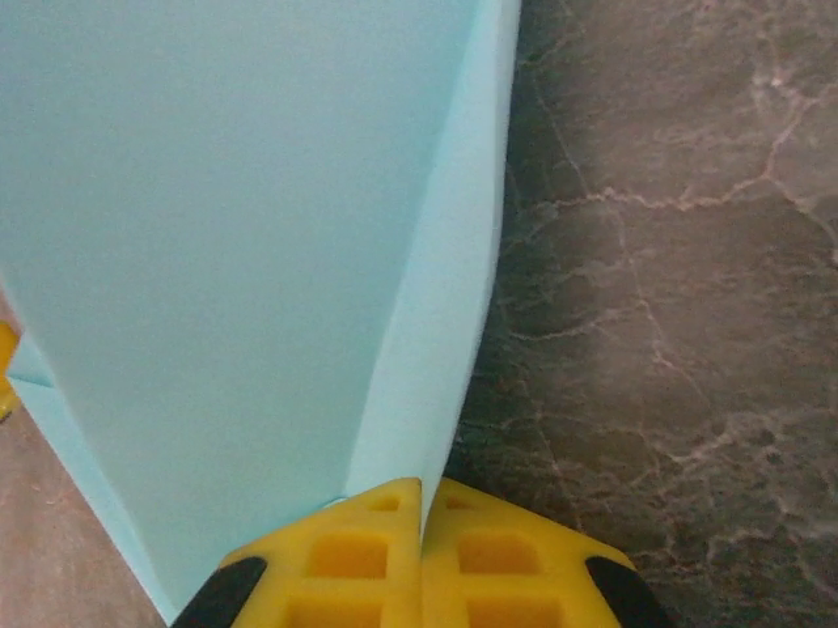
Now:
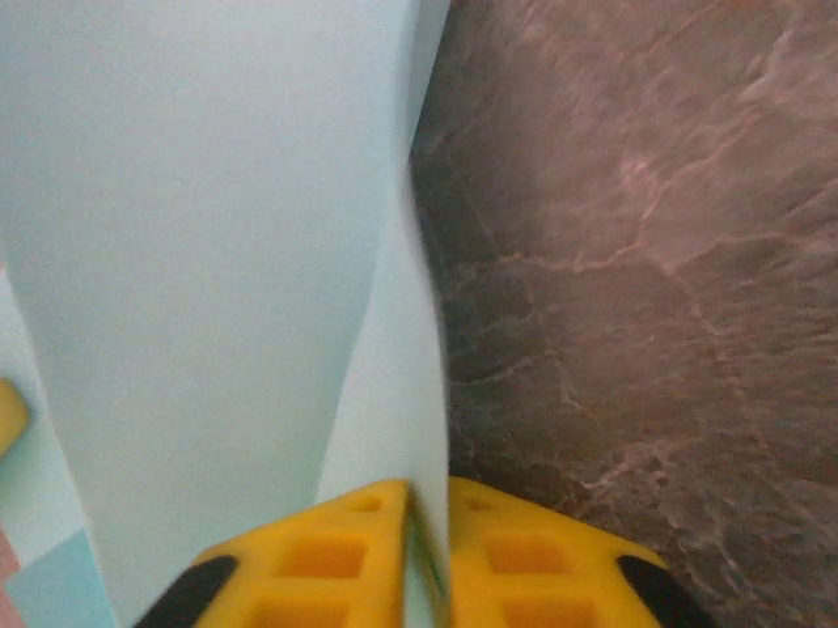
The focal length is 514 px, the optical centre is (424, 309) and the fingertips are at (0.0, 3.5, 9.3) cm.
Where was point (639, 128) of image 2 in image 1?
[781, 34]
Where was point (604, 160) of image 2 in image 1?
[729, 75]
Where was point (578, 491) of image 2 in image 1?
[664, 464]
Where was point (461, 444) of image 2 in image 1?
[526, 405]
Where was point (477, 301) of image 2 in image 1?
[557, 245]
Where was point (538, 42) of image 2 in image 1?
out of view
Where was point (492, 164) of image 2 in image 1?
[586, 85]
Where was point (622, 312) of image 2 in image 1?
[738, 257]
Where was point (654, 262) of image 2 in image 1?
[784, 198]
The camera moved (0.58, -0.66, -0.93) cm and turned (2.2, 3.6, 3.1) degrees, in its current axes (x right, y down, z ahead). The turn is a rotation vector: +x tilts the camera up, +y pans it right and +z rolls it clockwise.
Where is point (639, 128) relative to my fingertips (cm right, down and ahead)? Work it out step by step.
In image 1: (781, 34)
Lens distortion: small
Without the rotation = (781, 34) rotated by (-2.2, -3.6, -3.1) degrees = (715, 52)
Parallax in x = 715 - 639 = 76 px
Pixels from centre = 715 - 424 = 291 px
Depth = (focal length · move right - pixels from centre · move ahead) / parallax = (514 · 0.58 - 291 · (-0.93)) / 76 = (298.12 - (-270.63)) / 76 = 568.75 / 76 = 7.5 cm
Right of the camera = (x - centre x) · depth / focal length = (639 - 424) · 7.5 / 514 = 3.1 cm
Down from the camera = (y - centre y) · depth / focal length = (128 - 309) · 7.5 / 514 = -2.6 cm
Offset = (right, down, depth) - fingertips = (3.1, -2.6, 7.5) - (0.0, 3.5, 9.3) = (3.1, -6.1, -1.8) cm
Would the fingertips close on that exact spot? no
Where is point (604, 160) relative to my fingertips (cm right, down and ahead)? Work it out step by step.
In image 1: (729, 75)
Lens distortion: small
Without the rotation = (729, 75) rotated by (-2.2, -3.6, -3.1) degrees = (671, 91)
Parallax in y = 91 - 160 = -69 px
Pixels from centre = 91 - 309 = -218 px
Depth = (focal length · move down - pixels from centre · move ahead) / parallax = (514 · (-0.66) - (-218) · (-0.93)) / (-69) = (-339.24 - 202.74) / (-69) = -541.98 / (-69) = 7.9 cm
Right of the camera = (x - centre x) · depth / focal length = (604 - 424) · 7.9 / 514 = 2.8 cm
Down from the camera = (y - centre y) · depth / focal length = (160 - 309) · 7.9 / 514 = -2.3 cm
Offset = (right, down, depth) - fingertips = (2.8, -2.3, 7.9) - (0.0, 3.5, 9.3) = (2.8, -5.8, -1.4) cm
Would the fingertips close on that exact spot? no
